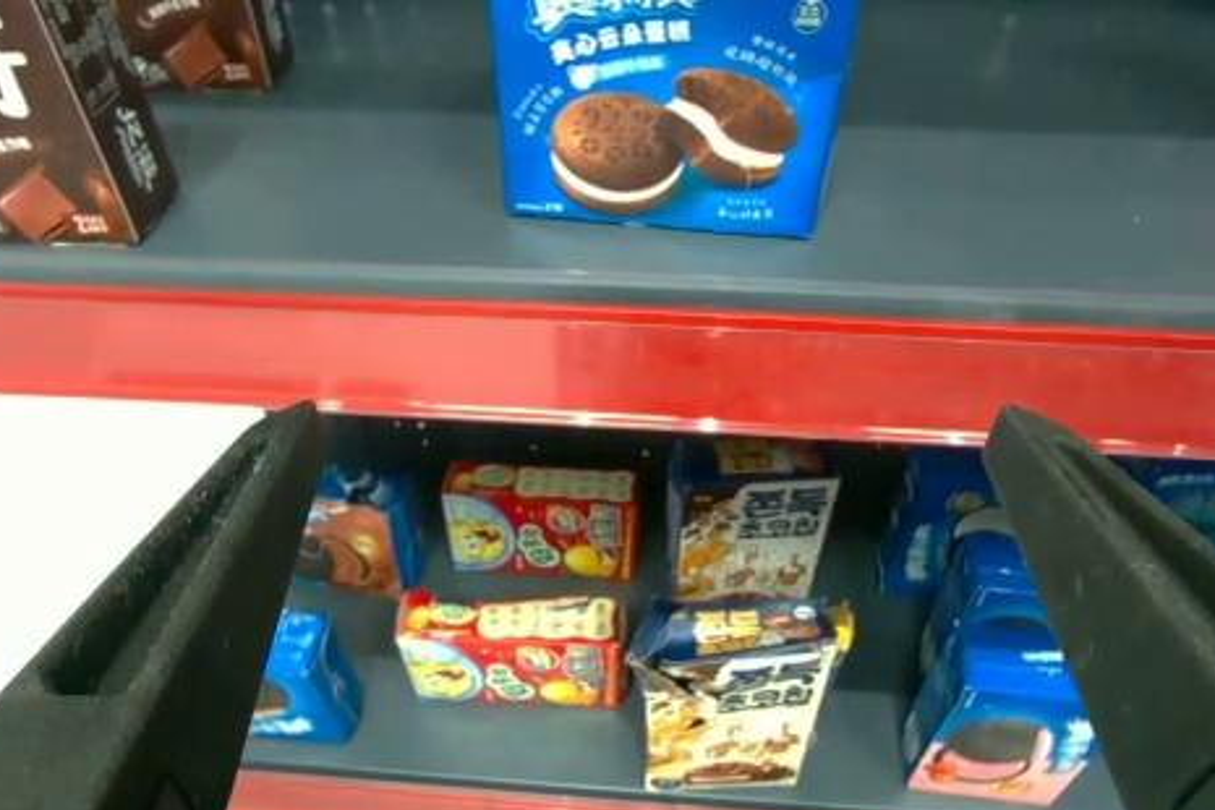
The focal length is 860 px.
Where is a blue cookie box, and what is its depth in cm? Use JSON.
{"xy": [782, 40], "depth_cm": 25.0}
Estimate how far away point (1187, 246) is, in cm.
28.7
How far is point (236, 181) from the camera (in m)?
0.326
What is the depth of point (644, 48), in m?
0.259
